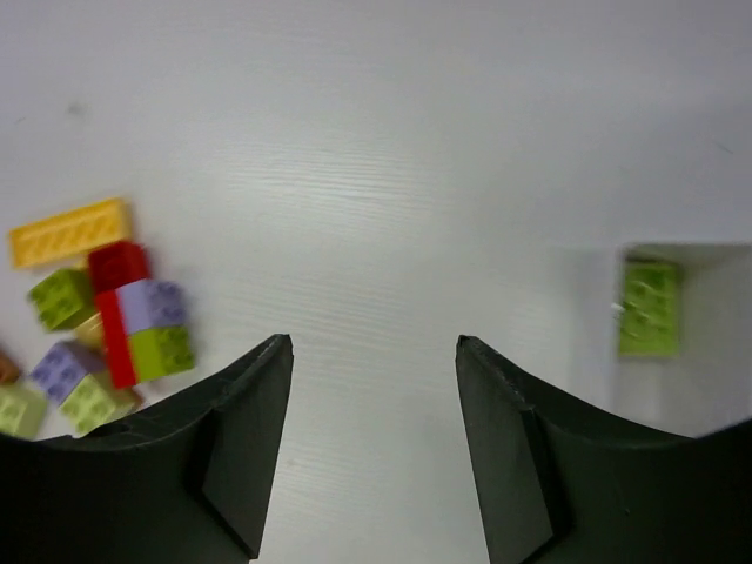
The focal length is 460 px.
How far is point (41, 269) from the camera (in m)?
0.340
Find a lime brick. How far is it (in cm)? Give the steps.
Pixel: (649, 308)
Opposite edges: (649, 263), (649, 355)
Size in pixels = 355 - 263 = 92 px
Real size ~ 4.8 cm
Depth = focal length * real size / size in pixels = 460 * 4.8 / 92 = 24.0 cm
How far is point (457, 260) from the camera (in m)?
0.279
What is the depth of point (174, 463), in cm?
6.8
